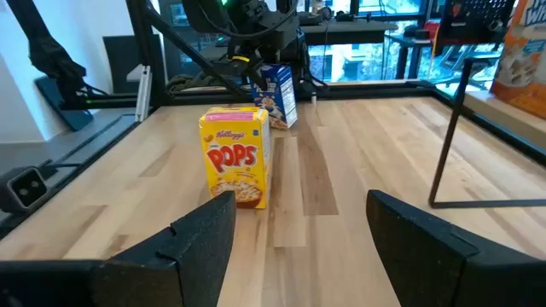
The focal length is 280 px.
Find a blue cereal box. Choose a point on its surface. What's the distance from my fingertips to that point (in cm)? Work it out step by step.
Where the fingertips would meet: pixel (305, 201), depth ~ 10.9 cm
Blue cereal box: pixel (275, 99), depth ~ 53.4 cm
Forward = object depth - fingertip depth = 53.4 - 10.9 = 42.5 cm
Right of the fingertips ~ -1.5 cm
Down from the fingertips ~ -12.4 cm
Straight-line distance = sqrt(forward**2 + right**2 + down**2) = sqrt(42.5**2 + (-1.5)**2 + (-12.4)**2) = 44.3 cm
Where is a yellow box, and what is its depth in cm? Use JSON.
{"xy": [234, 127], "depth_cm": 31.1}
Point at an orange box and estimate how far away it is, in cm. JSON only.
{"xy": [518, 88], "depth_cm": 22.8}
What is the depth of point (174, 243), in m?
0.065
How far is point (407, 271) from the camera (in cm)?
7.8
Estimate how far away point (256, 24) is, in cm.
44.1
